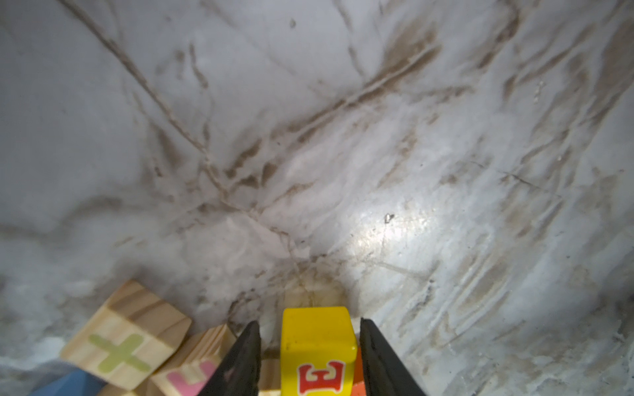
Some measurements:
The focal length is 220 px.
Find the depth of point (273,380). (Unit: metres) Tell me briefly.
Point (273,380) sits 0.10 m from the camera.
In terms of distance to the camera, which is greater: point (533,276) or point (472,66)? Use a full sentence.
Of point (533,276) and point (472,66), the more distant from the viewpoint is point (533,276).
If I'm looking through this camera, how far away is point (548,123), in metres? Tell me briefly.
The camera sees point (548,123) at a depth of 0.08 m.
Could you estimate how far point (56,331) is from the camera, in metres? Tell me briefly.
The camera depth at point (56,331) is 0.09 m.
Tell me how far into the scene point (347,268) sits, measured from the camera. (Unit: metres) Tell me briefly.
From the lens, point (347,268) is about 0.09 m away.
